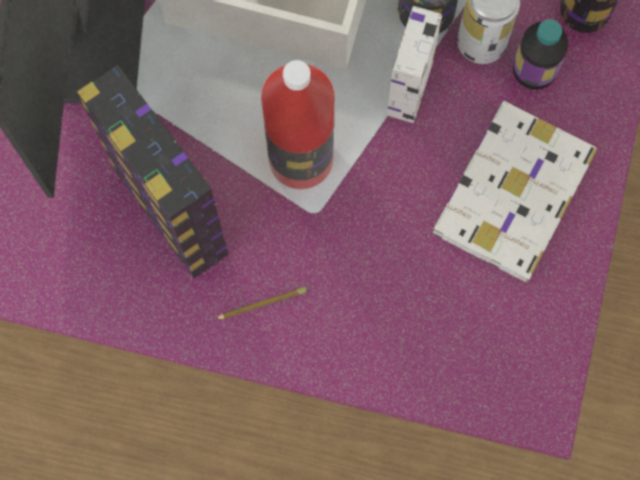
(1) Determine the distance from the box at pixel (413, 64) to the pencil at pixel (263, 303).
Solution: 0.37 metres
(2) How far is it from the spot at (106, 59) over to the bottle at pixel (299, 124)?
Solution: 0.40 metres
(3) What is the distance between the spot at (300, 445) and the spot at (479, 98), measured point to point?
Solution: 0.83 metres
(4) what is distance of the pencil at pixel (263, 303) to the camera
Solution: 1.82 metres
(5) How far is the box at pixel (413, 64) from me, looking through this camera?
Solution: 1.73 metres
